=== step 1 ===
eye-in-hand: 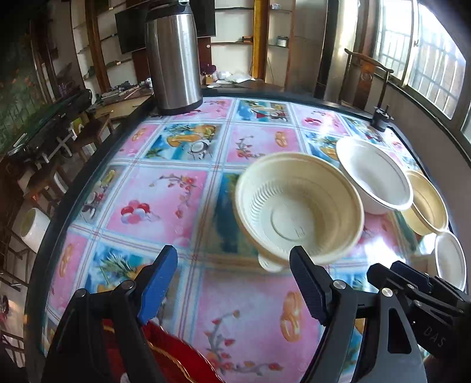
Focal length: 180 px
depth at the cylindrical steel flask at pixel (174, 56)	0.293 m
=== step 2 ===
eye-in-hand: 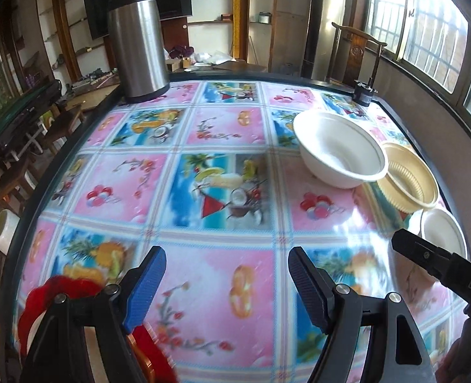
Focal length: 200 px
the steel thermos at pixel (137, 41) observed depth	0.303 m
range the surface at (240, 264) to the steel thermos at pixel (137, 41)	0.473 m
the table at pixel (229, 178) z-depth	0.259 m
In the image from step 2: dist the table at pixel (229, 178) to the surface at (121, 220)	0.151 m
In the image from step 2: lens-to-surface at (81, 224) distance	0.205 m
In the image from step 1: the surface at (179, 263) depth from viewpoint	0.183 m
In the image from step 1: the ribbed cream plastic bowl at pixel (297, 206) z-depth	0.225 m
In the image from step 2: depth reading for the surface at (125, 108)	0.393 m
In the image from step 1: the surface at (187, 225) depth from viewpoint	0.212 m
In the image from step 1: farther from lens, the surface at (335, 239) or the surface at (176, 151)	the surface at (176, 151)
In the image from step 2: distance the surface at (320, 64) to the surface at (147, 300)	2.028 m
